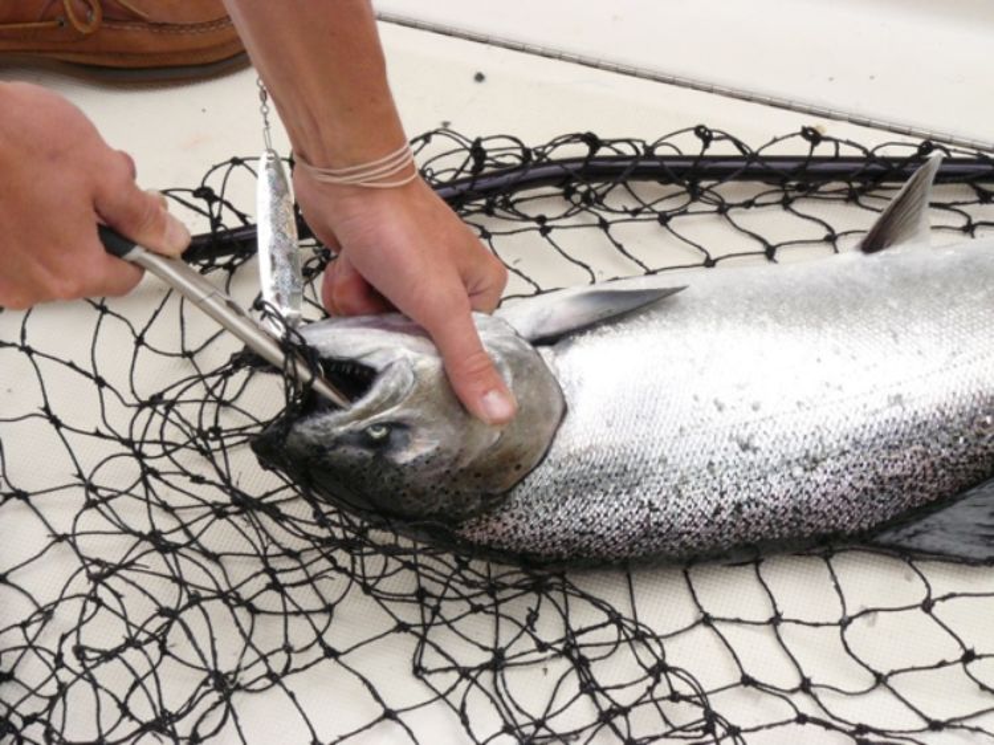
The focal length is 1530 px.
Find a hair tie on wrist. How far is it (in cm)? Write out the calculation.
Pixel: (367, 171)
Edges: (298, 166), (416, 167)
Size in pixels = √((416 - 298)² + (167 - 166)²) = 118 px
True size ≈ 6.0 cm
Distance from the camera = focal length · true size / size in pixels = 1530 · 6.0 / 118 = 77.8 cm
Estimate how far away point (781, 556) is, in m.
0.877
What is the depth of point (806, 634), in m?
0.866
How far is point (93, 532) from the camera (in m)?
0.893
